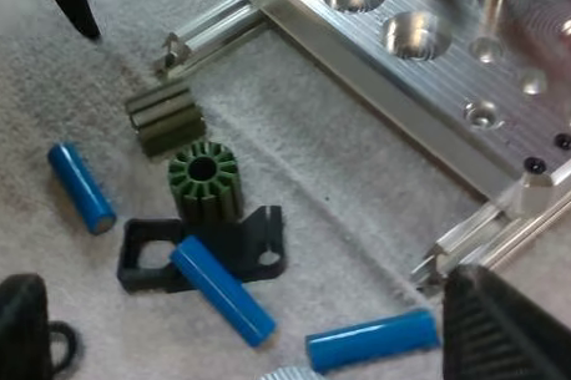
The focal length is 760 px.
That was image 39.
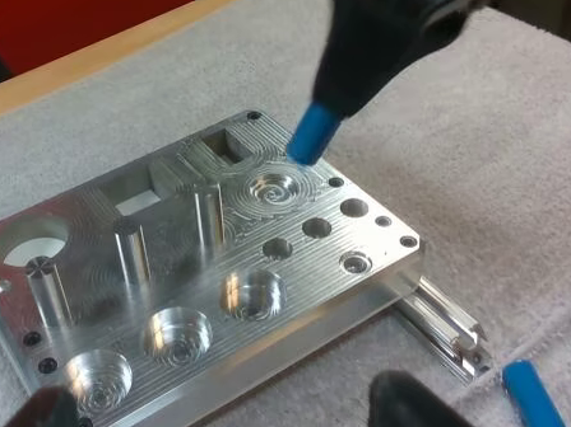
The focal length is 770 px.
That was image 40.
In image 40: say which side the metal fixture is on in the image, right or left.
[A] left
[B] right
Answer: [A] left
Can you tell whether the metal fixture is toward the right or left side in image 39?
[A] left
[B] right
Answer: [A] left
